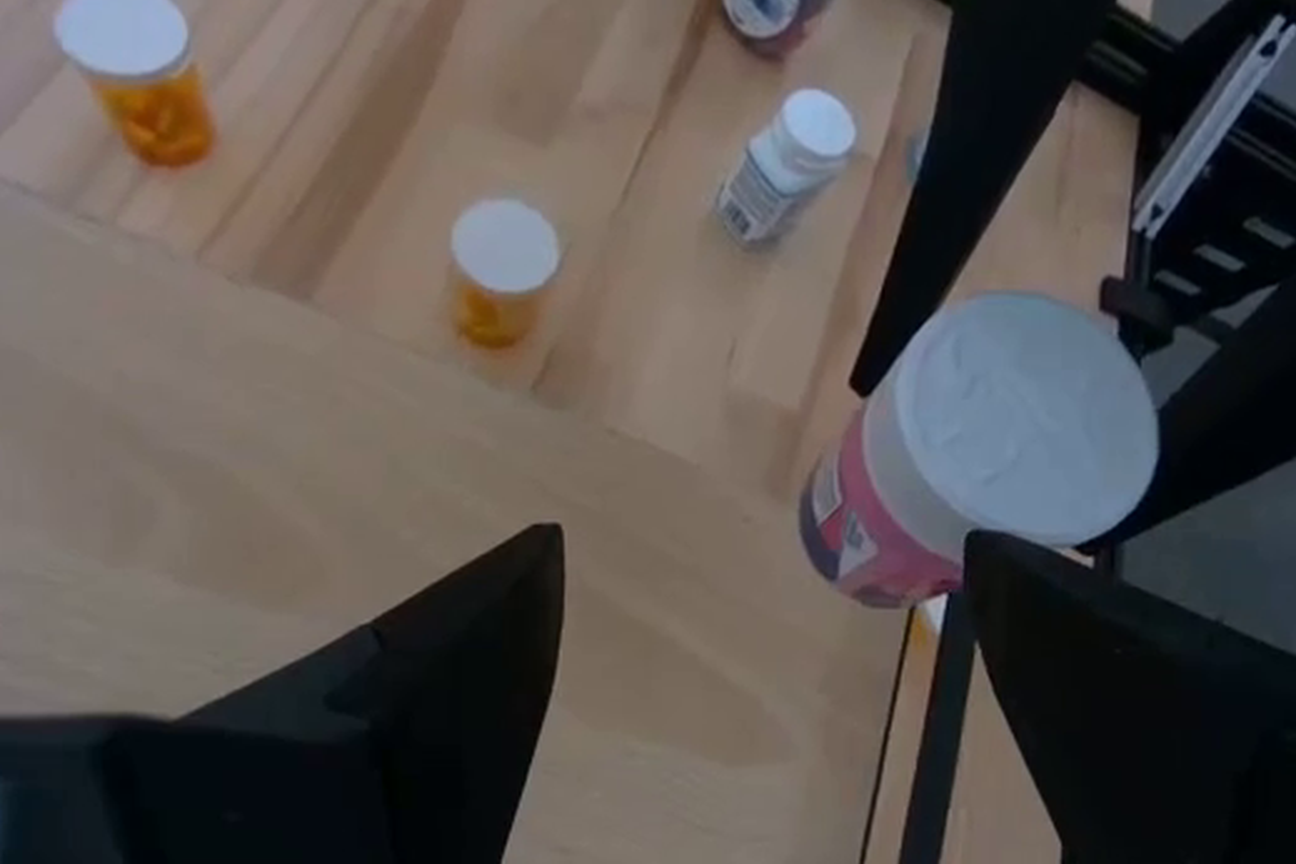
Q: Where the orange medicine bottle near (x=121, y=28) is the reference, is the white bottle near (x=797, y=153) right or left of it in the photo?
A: right
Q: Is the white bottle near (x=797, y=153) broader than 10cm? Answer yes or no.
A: no
